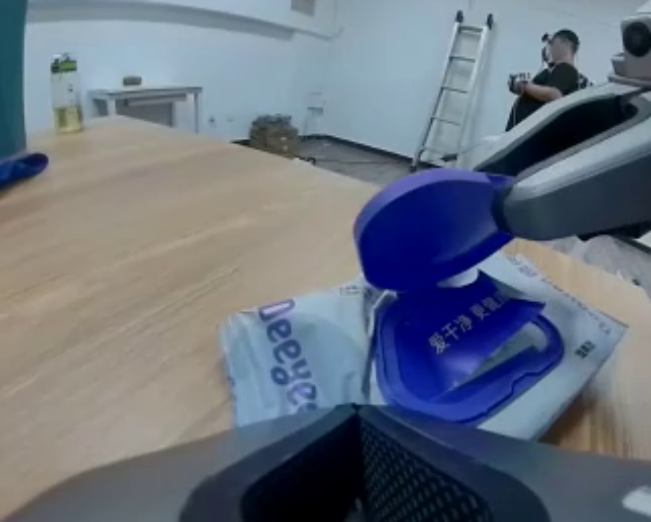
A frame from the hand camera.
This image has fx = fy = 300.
**Question:** Which sits closer to the camera, the point at x=172, y=31 or the point at x=174, y=436, in this frame?
A: the point at x=172, y=31 B: the point at x=174, y=436
**Answer:** B

**Question:** Find the distance between the point at x=573, y=284 and the camera.
A: 8.7 inches B: 4.7 inches C: 16.3 inches
**Answer:** A

**Question:** How far is the point at x=316, y=369 from where the picture was taken?
A: 2.1 inches B: 4.3 inches
**Answer:** B

**Question:** The point at x=304, y=124 vs the point at x=373, y=346: is the first one farther from the camera?
A: Yes B: No
**Answer:** A

**Question:** Determine whether the point at x=110, y=57 is located at a distance greater than 200 inches from the camera.
A: Yes B: No
**Answer:** B

**Question:** Could you work out the distance between the point at x=172, y=31 and the point at x=373, y=346?
A: 89.5 inches B: 131.4 inches
**Answer:** B

